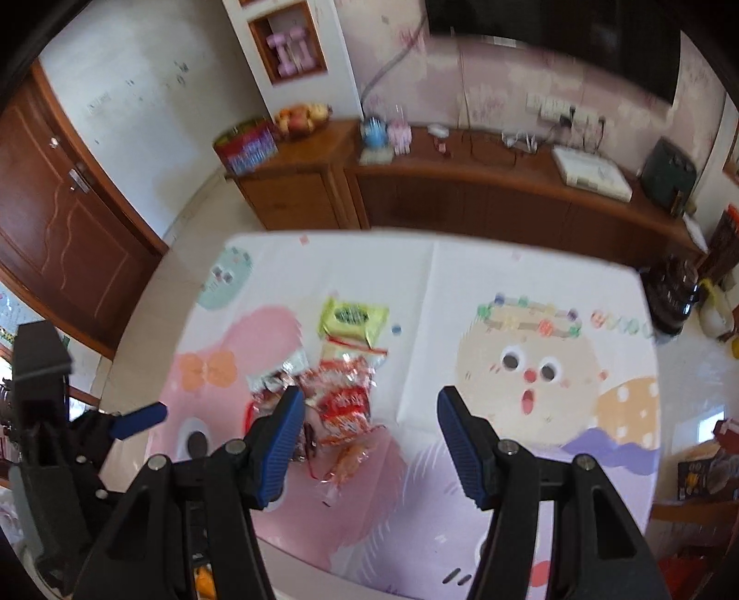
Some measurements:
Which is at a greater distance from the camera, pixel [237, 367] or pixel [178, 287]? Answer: pixel [178, 287]
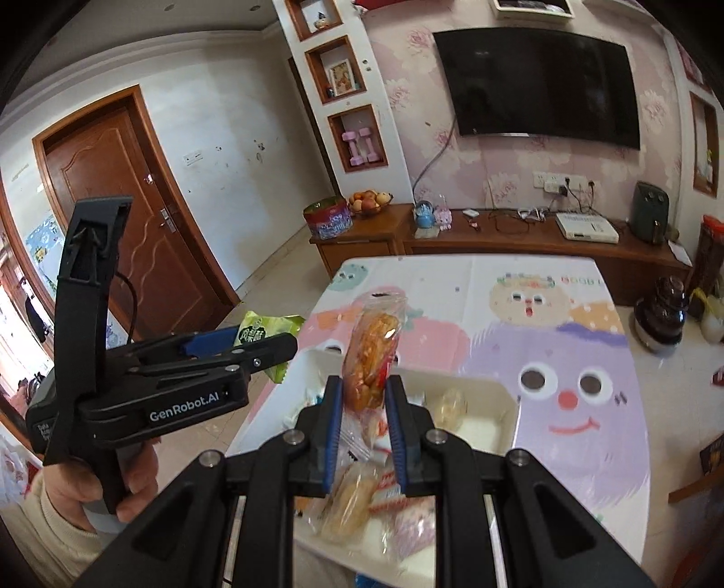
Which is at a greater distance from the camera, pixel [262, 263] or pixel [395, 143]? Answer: pixel [262, 263]
